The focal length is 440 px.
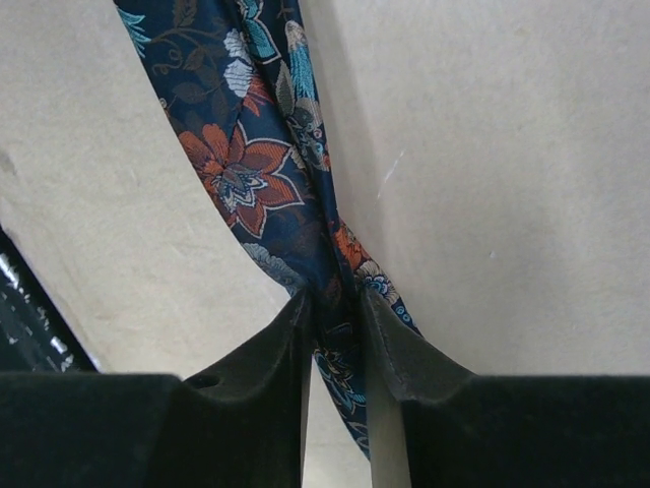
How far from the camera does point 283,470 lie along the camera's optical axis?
0.275 feet

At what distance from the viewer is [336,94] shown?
0.132m

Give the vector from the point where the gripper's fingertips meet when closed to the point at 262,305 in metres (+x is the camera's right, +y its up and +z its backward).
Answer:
(-0.027, -0.005, -0.015)

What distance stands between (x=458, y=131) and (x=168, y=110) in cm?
8.5

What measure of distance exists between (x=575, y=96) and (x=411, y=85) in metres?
0.046

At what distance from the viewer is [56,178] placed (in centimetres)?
16.0

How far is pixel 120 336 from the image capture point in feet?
0.595

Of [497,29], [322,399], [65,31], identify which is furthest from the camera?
[322,399]

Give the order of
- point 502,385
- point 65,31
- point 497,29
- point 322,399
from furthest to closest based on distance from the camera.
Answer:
point 322,399 > point 65,31 > point 497,29 > point 502,385

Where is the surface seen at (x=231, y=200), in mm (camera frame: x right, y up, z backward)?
(-28, 13, -134)

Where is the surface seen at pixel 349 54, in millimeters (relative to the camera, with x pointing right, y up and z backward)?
(7, 55, -127)

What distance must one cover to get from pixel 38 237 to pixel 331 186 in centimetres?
11.9

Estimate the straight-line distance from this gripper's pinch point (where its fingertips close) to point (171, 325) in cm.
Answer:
7.1

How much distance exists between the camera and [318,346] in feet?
0.483

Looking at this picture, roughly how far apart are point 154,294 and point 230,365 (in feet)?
0.329

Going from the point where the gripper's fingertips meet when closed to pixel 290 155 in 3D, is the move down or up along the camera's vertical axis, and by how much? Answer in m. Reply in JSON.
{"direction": "up", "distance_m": 0.043}

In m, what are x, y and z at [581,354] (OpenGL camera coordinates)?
(0.089, -0.038, -0.148)

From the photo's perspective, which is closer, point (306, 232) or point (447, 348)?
point (306, 232)

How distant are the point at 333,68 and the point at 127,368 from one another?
0.147m

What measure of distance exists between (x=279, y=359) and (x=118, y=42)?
11.4 cm

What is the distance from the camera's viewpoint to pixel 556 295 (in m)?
0.142

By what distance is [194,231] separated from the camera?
6.21 inches

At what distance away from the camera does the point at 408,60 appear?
125mm

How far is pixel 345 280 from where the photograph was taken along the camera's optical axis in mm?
140

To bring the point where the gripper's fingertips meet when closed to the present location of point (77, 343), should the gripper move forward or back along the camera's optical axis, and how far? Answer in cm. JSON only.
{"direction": "forward", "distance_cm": 3.8}

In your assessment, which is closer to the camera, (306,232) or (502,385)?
(502,385)
